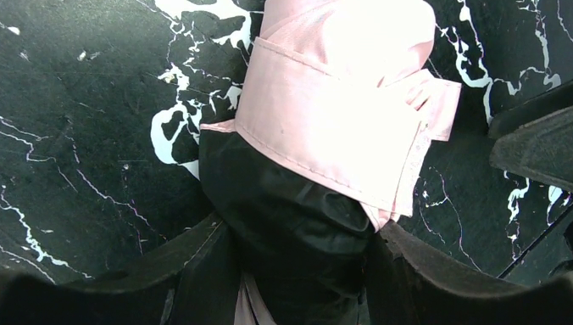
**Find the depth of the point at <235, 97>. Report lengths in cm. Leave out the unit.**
14

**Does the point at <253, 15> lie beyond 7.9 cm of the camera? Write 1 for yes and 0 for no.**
1

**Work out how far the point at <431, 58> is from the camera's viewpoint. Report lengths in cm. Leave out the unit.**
17

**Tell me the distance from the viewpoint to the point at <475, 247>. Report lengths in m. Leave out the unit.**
0.23

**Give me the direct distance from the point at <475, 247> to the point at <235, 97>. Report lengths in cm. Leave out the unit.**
18

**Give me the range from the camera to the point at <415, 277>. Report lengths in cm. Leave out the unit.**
7

